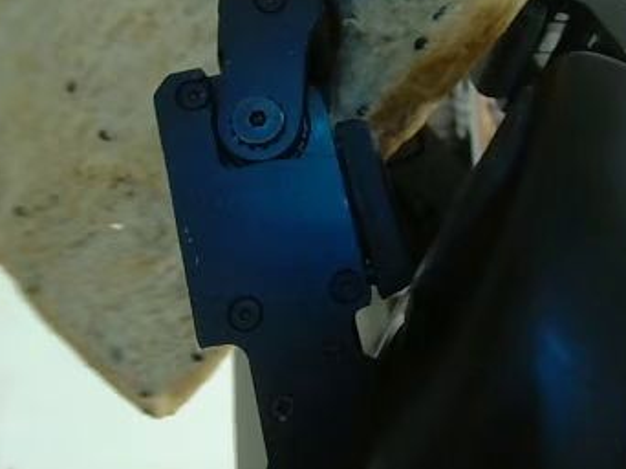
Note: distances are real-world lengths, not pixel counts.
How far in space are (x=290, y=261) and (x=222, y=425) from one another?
613 mm

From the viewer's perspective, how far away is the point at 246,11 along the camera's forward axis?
7.8 centimetres

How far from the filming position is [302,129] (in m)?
0.08

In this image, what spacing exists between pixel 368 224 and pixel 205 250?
0.073ft

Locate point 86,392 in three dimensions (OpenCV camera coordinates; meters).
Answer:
(-0.182, 0.128, 0.499)

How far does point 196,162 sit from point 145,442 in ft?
1.74

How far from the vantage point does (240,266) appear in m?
0.08

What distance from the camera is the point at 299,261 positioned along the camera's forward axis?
0.07 meters

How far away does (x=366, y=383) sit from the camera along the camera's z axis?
73mm

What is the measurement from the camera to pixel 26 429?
0.45m

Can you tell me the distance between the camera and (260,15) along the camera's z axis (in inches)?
3.05

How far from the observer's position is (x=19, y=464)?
17.45 inches

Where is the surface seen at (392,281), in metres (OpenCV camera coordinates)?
(0.011, 0.006, 0.076)

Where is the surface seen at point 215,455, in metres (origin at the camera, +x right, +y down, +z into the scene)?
(-0.100, 0.231, 0.630)

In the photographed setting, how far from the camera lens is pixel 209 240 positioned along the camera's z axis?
7.8 centimetres
